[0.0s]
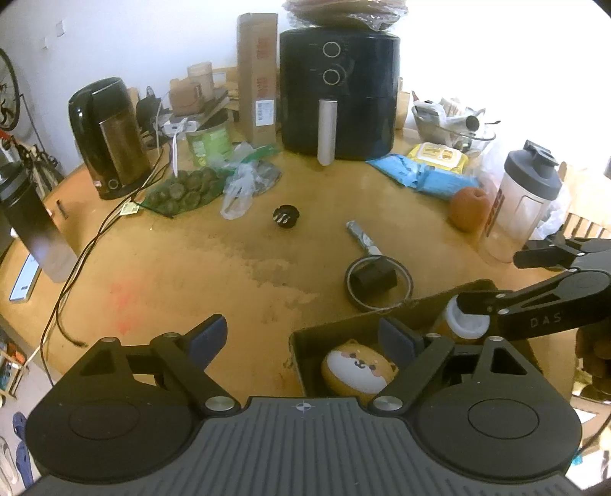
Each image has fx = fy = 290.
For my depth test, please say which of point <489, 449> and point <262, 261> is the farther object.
point <262, 261>
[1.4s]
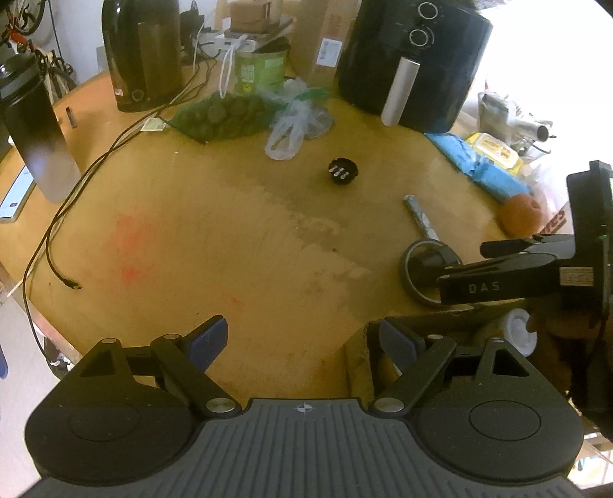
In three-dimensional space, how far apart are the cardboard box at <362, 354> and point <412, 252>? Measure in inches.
6.5 inches
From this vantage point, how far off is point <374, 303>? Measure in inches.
11.5 inches
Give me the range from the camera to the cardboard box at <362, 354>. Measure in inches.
7.6 inches
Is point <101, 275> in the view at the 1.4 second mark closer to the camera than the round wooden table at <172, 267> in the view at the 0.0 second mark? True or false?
true
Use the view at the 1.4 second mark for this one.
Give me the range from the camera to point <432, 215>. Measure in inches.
14.9 inches
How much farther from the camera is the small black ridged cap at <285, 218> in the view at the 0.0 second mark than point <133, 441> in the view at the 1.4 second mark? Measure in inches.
15.3 inches
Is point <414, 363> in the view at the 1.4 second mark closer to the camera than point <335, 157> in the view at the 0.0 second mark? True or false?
true
